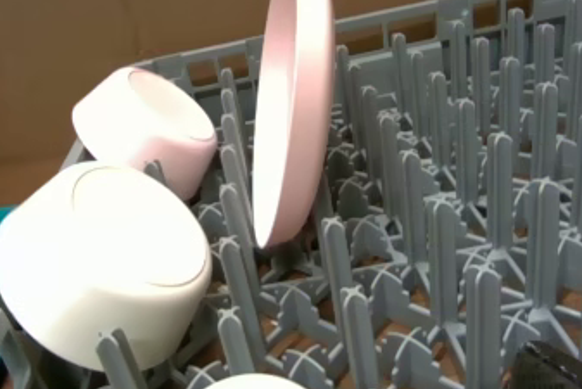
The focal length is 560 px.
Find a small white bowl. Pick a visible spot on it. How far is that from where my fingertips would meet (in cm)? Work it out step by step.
Where the fingertips would meet: at (238, 369), depth ~ 9.5 cm
Small white bowl: at (101, 253), depth ~ 26.5 cm
Forward = object depth - fingertip depth = 26.5 - 9.5 = 17.0 cm
Right of the fingertips ~ -6.6 cm
Down from the fingertips ~ 0.8 cm
Distance = sqrt(forward**2 + right**2 + down**2) = sqrt(17.0**2 + (-6.6)**2 + 0.8**2) = 18.3 cm
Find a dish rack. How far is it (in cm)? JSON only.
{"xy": [474, 156], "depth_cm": 39.6}
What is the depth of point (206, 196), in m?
0.458
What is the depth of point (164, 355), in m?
0.291
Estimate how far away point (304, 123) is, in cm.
26.7
